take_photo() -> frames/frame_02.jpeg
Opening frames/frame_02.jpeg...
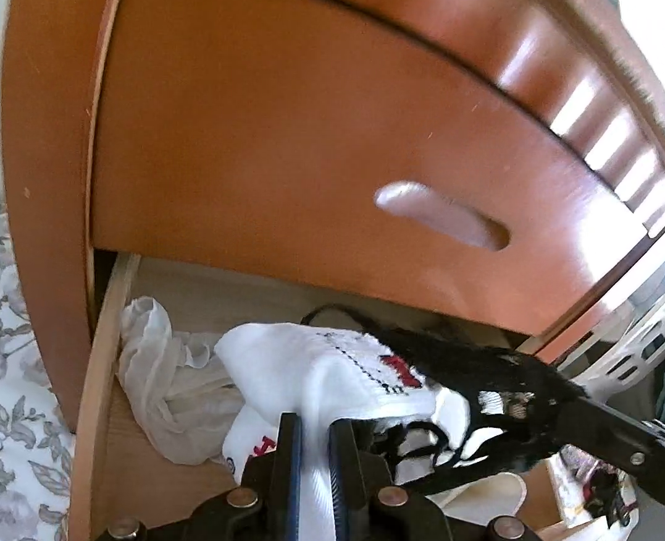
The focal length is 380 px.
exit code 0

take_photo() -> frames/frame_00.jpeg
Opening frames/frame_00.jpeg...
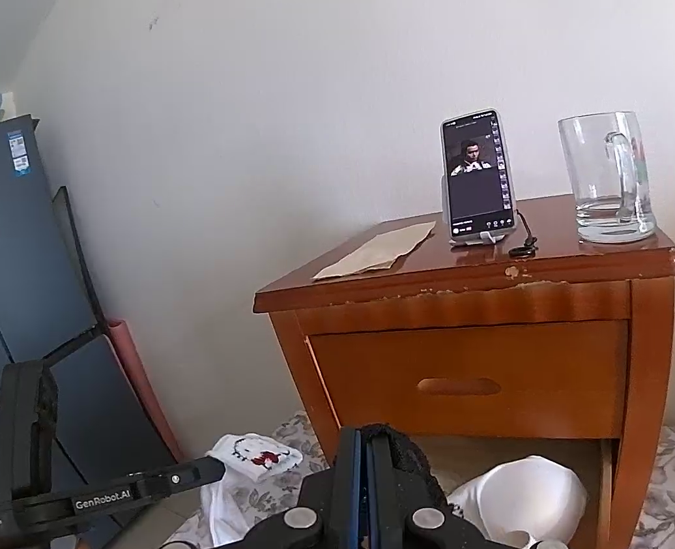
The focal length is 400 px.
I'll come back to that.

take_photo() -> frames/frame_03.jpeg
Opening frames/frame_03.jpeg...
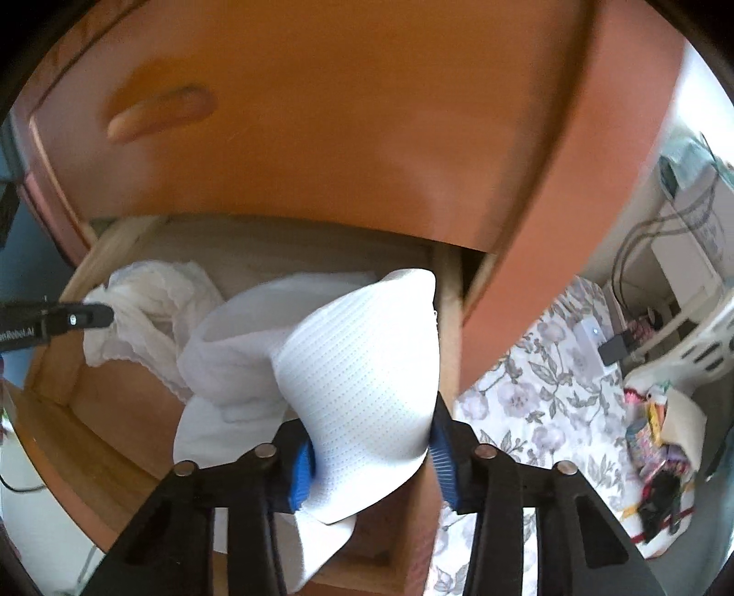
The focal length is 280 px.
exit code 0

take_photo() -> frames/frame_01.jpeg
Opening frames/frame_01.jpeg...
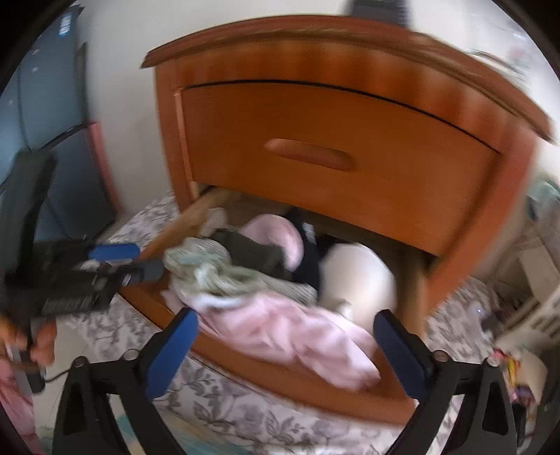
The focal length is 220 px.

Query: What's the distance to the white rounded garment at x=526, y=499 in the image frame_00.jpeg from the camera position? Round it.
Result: 0.33 metres.
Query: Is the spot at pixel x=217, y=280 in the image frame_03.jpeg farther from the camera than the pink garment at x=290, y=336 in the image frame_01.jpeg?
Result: Yes.
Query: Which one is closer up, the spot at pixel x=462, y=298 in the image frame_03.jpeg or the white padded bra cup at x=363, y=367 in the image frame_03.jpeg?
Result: The white padded bra cup at x=363, y=367 in the image frame_03.jpeg.
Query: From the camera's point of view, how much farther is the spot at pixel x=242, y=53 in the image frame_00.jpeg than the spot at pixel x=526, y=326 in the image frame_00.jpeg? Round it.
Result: 0.48 metres.
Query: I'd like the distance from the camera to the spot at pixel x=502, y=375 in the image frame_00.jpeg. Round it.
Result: 0.38 metres.
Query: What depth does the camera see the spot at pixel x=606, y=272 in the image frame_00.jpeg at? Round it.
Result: 0.27 metres.
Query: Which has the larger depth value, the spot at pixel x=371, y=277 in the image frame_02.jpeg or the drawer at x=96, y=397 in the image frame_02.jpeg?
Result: The spot at pixel x=371, y=277 in the image frame_02.jpeg.
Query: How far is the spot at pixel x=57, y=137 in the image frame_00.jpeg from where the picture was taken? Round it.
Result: 1.37 metres.
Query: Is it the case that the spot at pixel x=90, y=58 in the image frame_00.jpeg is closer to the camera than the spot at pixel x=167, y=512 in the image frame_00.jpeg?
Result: Yes.
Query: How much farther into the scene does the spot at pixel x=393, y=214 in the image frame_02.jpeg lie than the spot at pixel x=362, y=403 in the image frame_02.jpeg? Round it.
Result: 0.08 metres.
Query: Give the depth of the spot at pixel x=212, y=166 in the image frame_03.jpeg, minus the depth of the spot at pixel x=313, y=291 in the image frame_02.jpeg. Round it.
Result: -0.26 metres.
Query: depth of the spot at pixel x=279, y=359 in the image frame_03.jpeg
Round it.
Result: 0.10 metres.
